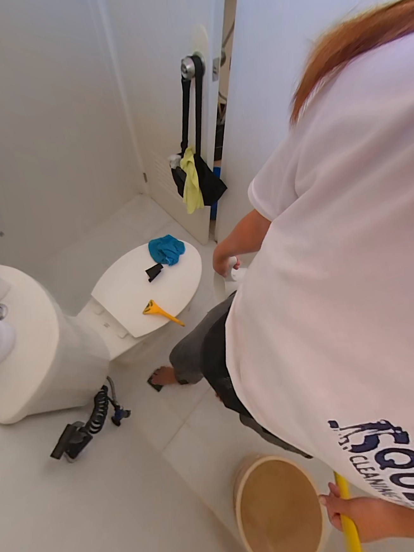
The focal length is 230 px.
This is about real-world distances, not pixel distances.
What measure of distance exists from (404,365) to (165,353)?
115.4cm

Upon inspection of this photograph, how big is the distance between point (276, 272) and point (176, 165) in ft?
3.132

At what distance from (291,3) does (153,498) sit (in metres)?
1.704

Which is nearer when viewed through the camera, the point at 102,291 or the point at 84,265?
the point at 102,291

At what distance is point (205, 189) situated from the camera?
104.6cm

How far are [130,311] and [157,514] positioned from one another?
0.702 m

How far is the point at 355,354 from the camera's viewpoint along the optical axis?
17.0cm

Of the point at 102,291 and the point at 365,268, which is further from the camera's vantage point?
the point at 102,291

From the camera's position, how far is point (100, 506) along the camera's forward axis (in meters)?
0.755

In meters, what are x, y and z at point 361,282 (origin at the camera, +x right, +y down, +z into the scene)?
(0.106, 0.005, 0.160)

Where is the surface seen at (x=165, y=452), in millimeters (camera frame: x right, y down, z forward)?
(-176, 739, 974)

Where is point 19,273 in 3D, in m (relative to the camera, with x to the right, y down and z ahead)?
(-0.451, -0.005, 0.558)

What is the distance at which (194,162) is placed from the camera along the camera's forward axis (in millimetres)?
942

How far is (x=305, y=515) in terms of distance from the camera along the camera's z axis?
864 mm

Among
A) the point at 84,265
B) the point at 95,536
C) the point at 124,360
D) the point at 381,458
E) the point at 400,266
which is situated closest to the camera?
the point at 400,266

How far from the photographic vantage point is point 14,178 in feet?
3.366

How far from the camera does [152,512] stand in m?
0.799

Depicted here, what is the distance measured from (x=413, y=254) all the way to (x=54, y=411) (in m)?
0.773

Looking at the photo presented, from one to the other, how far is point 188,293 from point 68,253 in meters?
0.887

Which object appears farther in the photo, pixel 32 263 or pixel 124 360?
pixel 32 263

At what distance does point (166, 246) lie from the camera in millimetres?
1002

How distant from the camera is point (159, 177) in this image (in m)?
1.461

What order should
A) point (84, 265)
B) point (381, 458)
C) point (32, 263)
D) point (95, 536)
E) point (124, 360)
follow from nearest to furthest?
point (381, 458)
point (95, 536)
point (124, 360)
point (32, 263)
point (84, 265)
